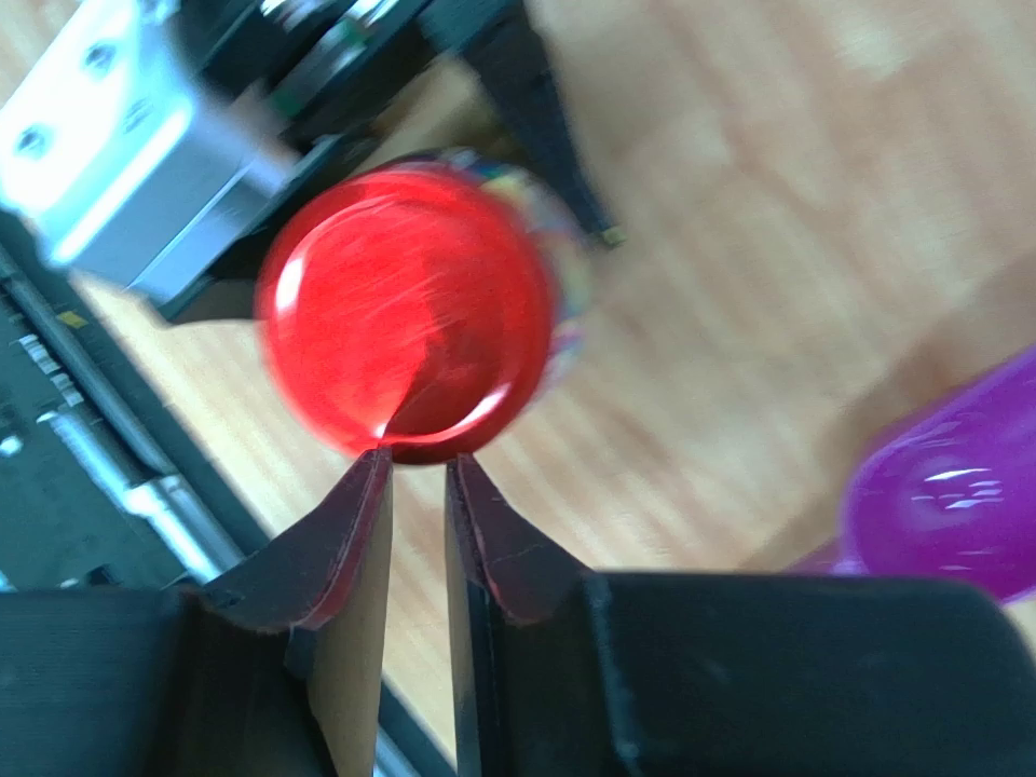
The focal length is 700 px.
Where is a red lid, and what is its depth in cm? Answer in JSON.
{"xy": [404, 284], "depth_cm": 14.0}
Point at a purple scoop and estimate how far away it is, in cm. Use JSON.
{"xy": [979, 505], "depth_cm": 22.4}
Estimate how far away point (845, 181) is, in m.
0.227
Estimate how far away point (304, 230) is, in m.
0.141
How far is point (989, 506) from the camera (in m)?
0.222
